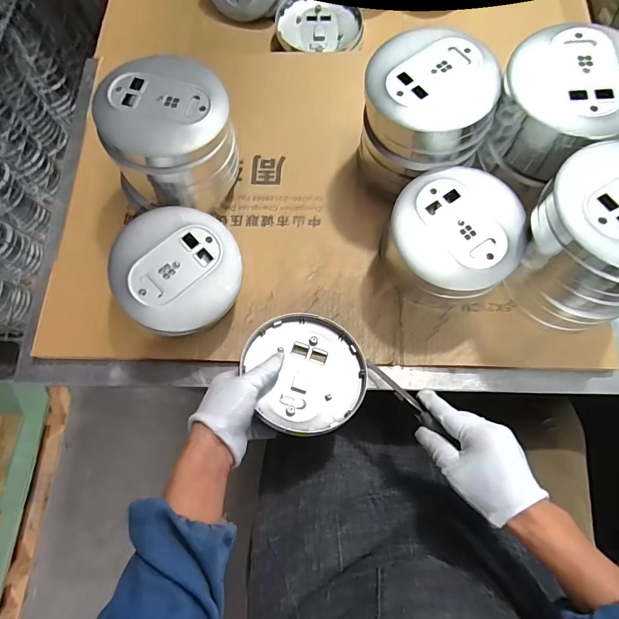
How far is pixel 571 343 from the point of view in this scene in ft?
1.450

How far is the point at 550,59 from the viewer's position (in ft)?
1.230

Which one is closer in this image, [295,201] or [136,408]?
[295,201]

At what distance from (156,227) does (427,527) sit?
0.432m

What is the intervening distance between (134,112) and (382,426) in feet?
1.520

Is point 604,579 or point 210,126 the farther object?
point 210,126

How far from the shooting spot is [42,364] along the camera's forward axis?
1.548 feet

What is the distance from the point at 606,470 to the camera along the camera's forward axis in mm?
585

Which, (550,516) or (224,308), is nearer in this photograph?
(550,516)

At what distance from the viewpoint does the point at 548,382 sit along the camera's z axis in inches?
17.34

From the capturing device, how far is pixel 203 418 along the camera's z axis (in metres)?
0.363

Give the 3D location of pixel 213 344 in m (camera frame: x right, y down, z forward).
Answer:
(-0.111, 0.041, 0.462)

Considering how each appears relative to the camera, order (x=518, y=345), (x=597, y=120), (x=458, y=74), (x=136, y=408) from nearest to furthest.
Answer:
(x=597, y=120), (x=458, y=74), (x=518, y=345), (x=136, y=408)

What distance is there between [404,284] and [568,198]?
0.600ft

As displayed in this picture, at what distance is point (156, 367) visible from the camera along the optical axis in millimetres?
475

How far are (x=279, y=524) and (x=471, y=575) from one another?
0.197m

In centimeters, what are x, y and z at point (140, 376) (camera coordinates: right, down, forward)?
(-19.9, 8.0, 47.3)

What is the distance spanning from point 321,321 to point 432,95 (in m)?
0.257

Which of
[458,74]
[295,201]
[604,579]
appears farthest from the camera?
[295,201]

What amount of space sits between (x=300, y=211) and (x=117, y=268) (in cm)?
22.5

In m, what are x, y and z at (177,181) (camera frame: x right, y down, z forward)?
(-0.145, -0.140, 0.439)

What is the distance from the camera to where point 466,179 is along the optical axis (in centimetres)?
40.6

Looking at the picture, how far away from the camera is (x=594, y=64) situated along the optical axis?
1.201 feet
